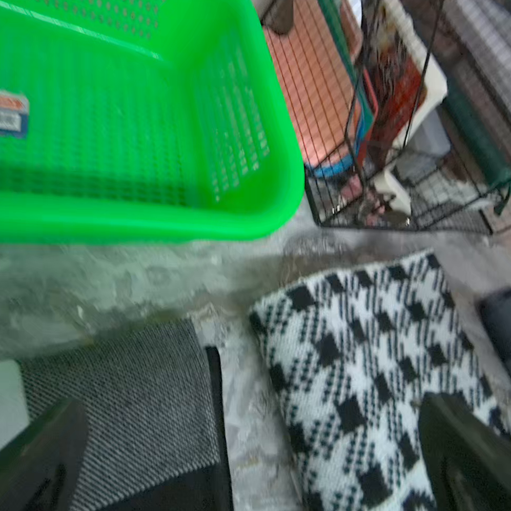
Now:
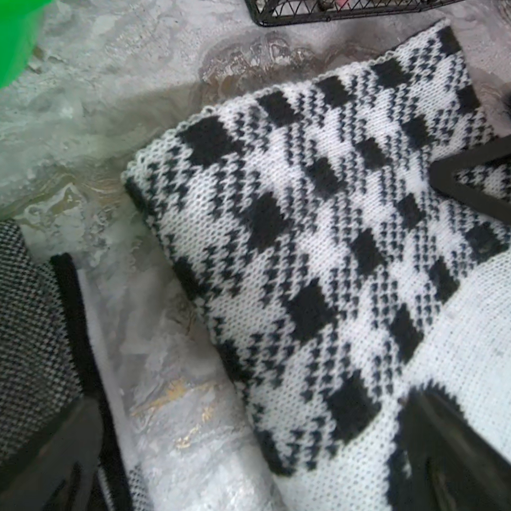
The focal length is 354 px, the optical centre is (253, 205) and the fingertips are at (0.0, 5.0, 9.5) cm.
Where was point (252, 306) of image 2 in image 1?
[316, 402]
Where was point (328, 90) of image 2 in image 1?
[360, 277]
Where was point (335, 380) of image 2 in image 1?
[364, 465]
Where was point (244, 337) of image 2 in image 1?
[309, 422]
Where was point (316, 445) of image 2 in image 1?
[350, 506]
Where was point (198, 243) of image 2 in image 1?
[289, 355]
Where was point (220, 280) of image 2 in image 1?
[299, 381]
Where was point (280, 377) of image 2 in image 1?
[329, 453]
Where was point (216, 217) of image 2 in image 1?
[301, 342]
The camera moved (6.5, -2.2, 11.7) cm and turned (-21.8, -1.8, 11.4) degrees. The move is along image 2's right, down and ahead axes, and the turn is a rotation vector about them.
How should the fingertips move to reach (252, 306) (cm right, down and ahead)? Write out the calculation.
Match in image 1: (316, 402)
Lens distortion: small
With the camera's turn undone = (316, 402) rotated by (21.8, 1.8, -11.4) degrees = (341, 237)
Parallax in x = 341 - 252 = 89 px
Pixels from centre = 341 - 253 = 88 px
Depth = (focal length * move right - pixels from centre * move ahead) / parallax = (354 * 6.5 - 88 * 11.7) / 89 = (2301 - 1029.6) / 89 = 1271.4 / 89 = 14.3 cm
Right of the camera ~ 0.0 cm
Down from the camera ~ 3.8 cm
Offset = (right, down, depth) - fingertips = (0.0, 3.8, 14.3) - (0.0, 5.0, 9.5) = (0.0, -1.2, 4.8) cm
Would closing now pinch that exact spot? no
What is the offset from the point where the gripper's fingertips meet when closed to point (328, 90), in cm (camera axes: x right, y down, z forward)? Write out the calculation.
Match in image 1: (360, 277)
Lens distortion: small
With the camera's turn undone = (360, 277) rotated by (21.8, 1.8, -11.4) degrees = (372, 117)
Parallax in x = 372 - 328 = 44 px
Pixels from centre = 372 - 253 = 119 px
Depth = (focal length * move right - pixels from centre * move ahead) / parallax = (354 * 6.5 - 119 * 11.7) / 44 = (2301 - 1392.3) / 44 = 908.7 / 44 = 20.7 cm
Right of the camera ~ 4.4 cm
Down from the camera ~ -6.3 cm
Offset = (right, down, depth) - fingertips = (4.4, -6.3, 20.7) - (0.0, 5.0, 9.5) = (4.4, -11.3, 11.2) cm
Would closing now pinch that exact spot? no
